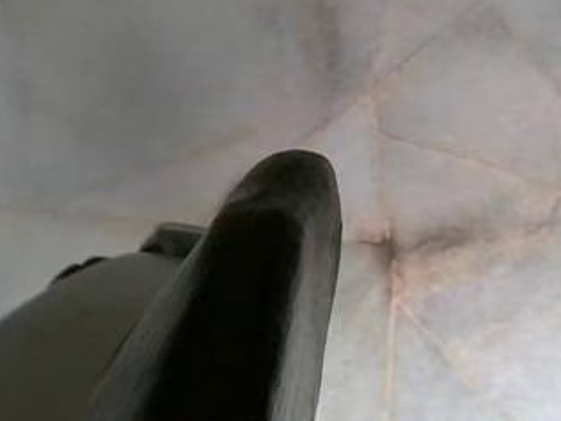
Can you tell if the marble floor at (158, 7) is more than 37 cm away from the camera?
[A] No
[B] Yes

[B]

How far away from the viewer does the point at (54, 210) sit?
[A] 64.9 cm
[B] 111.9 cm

[A]

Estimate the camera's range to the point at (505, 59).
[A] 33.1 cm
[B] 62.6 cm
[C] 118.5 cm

[B]

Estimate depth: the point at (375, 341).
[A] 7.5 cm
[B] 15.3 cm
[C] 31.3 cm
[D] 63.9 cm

[D]

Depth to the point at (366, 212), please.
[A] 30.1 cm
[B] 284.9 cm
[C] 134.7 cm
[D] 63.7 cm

[D]

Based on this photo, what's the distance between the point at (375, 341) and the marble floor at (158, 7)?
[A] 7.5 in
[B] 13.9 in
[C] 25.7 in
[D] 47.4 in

[B]

